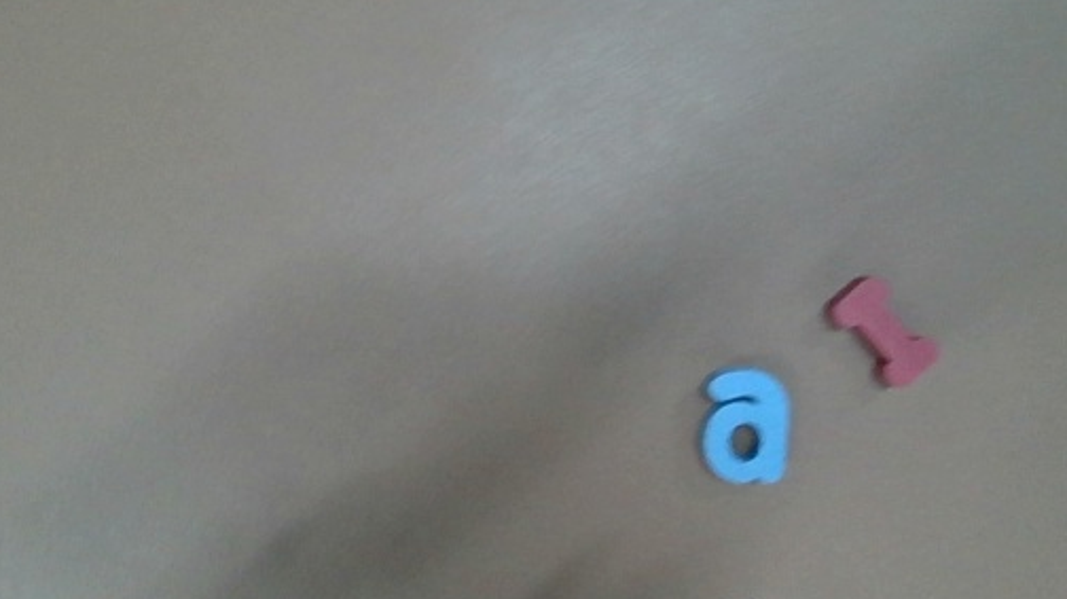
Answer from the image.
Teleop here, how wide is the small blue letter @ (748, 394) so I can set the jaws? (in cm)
2.5 cm, roughly.
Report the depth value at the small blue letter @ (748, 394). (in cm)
Looks like 23.5 cm.
